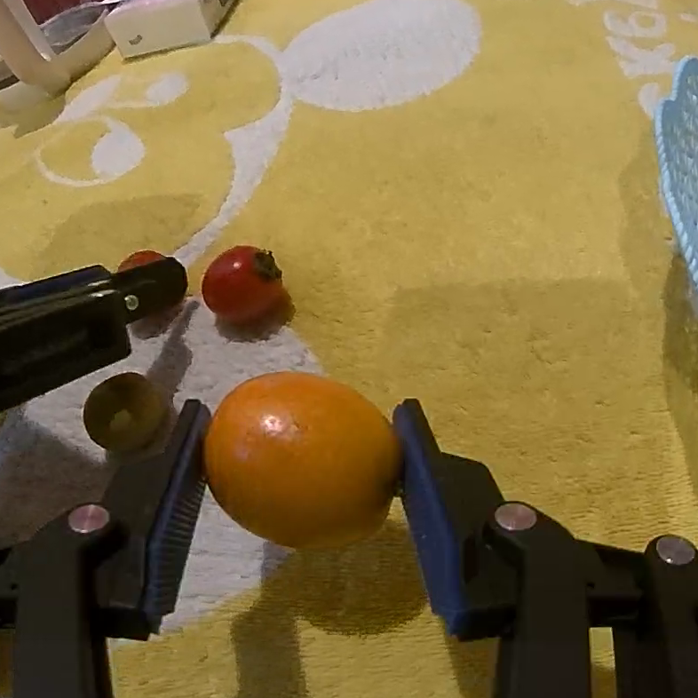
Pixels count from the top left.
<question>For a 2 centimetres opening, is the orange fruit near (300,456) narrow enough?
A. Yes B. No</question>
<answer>B</answer>
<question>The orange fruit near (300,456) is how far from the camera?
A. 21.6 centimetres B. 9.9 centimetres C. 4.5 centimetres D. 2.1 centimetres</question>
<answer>B</answer>
